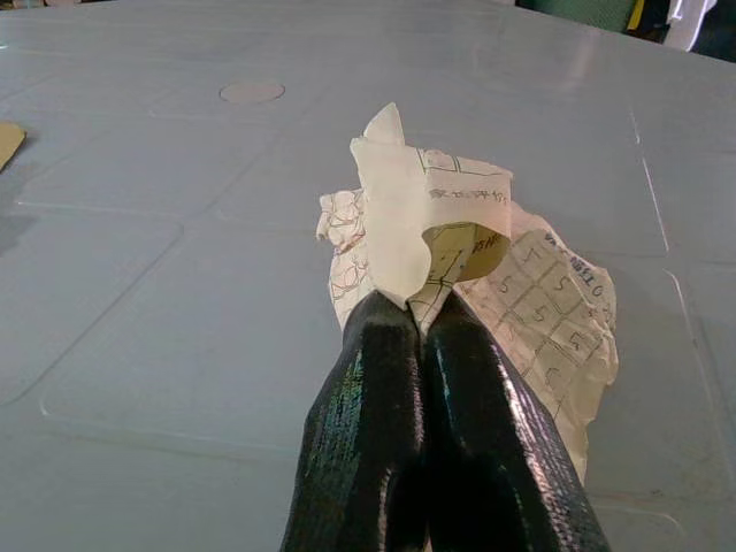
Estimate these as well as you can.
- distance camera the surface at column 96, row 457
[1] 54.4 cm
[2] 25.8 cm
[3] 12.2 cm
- 3
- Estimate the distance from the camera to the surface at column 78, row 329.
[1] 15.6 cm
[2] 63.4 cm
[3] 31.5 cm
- 1
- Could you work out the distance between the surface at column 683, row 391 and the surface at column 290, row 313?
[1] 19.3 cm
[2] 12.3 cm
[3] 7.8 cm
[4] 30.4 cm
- 2
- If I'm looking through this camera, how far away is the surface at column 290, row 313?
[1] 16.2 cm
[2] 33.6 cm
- 1
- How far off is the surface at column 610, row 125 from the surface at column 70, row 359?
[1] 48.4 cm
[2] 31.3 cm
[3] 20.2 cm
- 2
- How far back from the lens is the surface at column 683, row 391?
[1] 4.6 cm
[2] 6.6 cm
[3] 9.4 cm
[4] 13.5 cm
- 4
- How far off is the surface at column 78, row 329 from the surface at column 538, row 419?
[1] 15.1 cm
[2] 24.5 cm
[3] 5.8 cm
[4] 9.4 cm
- 1
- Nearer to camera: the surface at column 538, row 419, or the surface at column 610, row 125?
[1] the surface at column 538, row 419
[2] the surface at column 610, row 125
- 1
